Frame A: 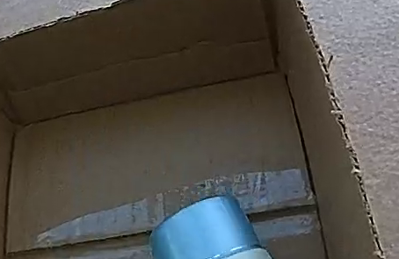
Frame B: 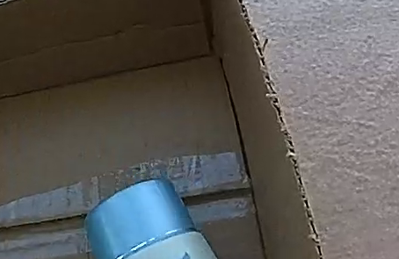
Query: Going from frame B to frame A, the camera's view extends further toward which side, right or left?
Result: Left
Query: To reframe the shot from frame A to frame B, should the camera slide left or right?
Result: Right
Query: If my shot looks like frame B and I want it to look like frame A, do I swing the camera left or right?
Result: Left
